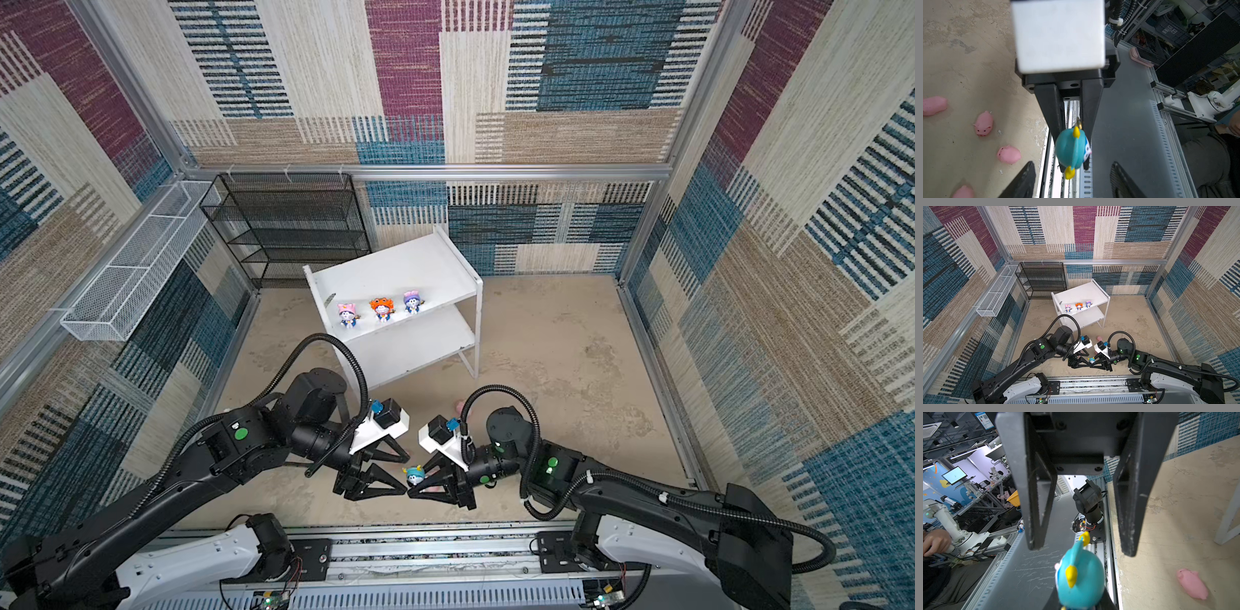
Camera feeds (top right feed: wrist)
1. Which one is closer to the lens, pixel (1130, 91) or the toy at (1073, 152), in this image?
toy at (1073, 152)
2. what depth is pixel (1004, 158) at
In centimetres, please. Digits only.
25.0
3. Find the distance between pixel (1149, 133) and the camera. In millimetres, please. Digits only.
523
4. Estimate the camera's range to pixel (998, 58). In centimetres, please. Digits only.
35.9
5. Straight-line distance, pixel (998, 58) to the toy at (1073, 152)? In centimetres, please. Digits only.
39.4
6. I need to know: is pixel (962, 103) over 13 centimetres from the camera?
Yes.
